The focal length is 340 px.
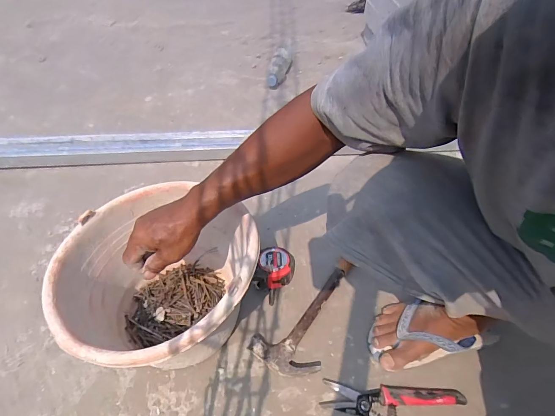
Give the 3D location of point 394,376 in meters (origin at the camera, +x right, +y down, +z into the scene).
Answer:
(0.185, 0.269, 0.538)

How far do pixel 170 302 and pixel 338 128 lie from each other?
443mm

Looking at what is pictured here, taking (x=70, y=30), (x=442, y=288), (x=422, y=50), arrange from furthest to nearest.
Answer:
(x=70, y=30), (x=442, y=288), (x=422, y=50)

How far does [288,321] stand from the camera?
60.5cm

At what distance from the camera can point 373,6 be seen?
4.232 feet

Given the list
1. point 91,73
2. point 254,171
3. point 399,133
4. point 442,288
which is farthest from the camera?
point 91,73

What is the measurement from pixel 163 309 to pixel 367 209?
0.44 meters

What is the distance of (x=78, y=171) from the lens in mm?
864

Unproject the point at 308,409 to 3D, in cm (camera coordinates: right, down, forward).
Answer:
(4.7, 30.3, 50.7)

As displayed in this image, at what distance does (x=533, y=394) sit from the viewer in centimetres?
53.7

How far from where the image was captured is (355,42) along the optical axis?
1435 mm

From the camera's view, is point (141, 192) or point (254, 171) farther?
point (141, 192)

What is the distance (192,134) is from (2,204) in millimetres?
475

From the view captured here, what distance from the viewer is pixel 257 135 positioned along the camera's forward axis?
1.313 ft

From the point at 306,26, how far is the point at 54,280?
4.839ft

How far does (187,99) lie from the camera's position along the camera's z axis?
1120 mm

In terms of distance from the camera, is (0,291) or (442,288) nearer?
(442,288)

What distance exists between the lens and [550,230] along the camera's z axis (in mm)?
236

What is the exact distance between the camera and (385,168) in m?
0.32

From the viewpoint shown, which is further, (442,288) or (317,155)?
(317,155)

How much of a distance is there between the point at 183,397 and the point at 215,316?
0.714ft

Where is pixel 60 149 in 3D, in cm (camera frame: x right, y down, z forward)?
(-55.9, -15.0, 87.3)

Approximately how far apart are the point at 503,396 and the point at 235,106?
97.1 centimetres
